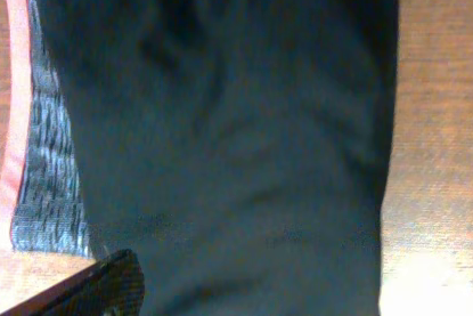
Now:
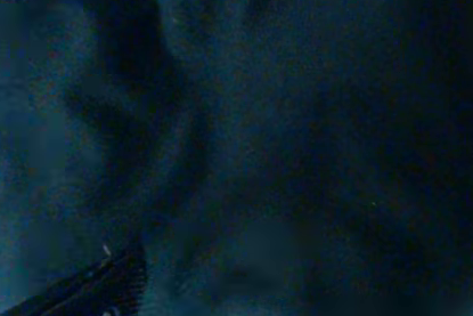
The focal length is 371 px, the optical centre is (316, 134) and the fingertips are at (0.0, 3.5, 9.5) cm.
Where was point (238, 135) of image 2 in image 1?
[242, 72]
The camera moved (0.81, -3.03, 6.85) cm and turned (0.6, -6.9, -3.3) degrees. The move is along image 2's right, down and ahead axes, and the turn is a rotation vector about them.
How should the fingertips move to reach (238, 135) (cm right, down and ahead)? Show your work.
Same point in image 1: (242, 72)
Lens distortion: small
With the camera's turn undone = (242, 72) rotated by (-0.6, 6.9, 3.3) degrees = (291, 74)
Disparity in y = 74 - 135 = -61 px
Pixels from centre = 74 - 134 = -60 px
Depth = (focal length * move down - pixels from centre * move ahead) / disparity = (371 * (-3.03) - (-60) * 6.85) / (-61) = (-1124.13 - (-411)) / (-61) = -713.13 / (-61) = 11.7 cm
Right of the camera = (x - centre x) * depth / focal length = (238 - 316) * 11.7 / 371 = -2.5 cm
Down from the camera = (y - centre y) * depth / focal length = (135 - 134) * 11.7 / 371 = 0.0 cm
Offset = (right, down, depth) - fingertips = (-2.5, 0.0, 11.7) - (0.0, 3.5, 9.5) = (-2.5, -3.5, 2.2) cm
Between the fingers? no
